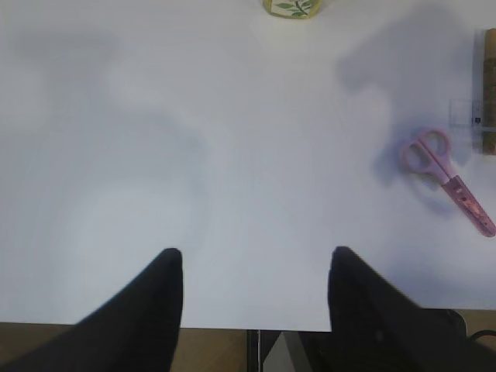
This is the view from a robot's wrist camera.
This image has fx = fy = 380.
Question: Would you say the pink scissors near <438, 167> sits to the right of the claw?
Answer: Yes.

Question: In this photo, which way must the pink scissors near <438, 167> travel vertically to reach the bottle near <302, 11>: up or down?
Answer: Up.

Question: Given that the pink scissors near <438, 167> won't move, must the bottle near <302, 11> go left or right to reach it?
Answer: Right.

